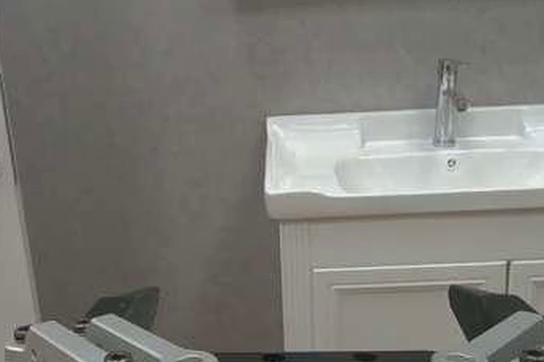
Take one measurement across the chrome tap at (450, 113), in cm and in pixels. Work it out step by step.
Real size: about 19.0 cm
Edge pixels: (449, 145), (454, 60)
Size in the image = sqrt((454 - 449)^2 + (145 - 60)^2) = 85 px
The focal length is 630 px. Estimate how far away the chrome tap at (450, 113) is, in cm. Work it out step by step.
Distance = focal length * real size / size in the image = 630 * 19.0 / 85 = 140.8 cm
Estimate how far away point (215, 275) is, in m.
1.56
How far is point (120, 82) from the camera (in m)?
1.43
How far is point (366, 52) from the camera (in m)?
1.41
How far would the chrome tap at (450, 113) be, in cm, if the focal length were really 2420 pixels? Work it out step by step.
Distance = focal length * real size / size in the image = 2420 * 19.0 / 85 = 540.9 cm
